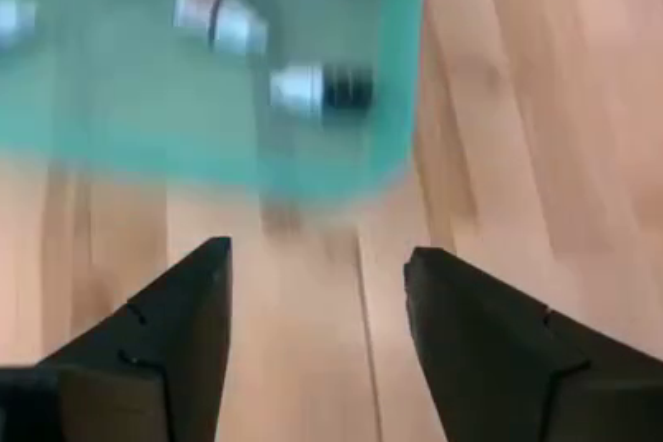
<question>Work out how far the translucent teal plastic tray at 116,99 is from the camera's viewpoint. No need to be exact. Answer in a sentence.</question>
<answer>It's roughly 27 centimeters from the lens.</answer>
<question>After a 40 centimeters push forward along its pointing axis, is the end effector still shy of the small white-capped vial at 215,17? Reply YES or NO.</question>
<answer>NO</answer>
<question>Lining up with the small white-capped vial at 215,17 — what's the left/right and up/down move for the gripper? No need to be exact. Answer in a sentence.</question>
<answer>I'd say 4 centimeters to the left and 4 centimeters up.</answer>
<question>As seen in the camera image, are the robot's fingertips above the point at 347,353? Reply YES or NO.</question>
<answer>YES.</answer>
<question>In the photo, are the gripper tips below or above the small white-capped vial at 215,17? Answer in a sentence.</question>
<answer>The gripper tips appear below the small white-capped vial at 215,17 in the photo.</answer>
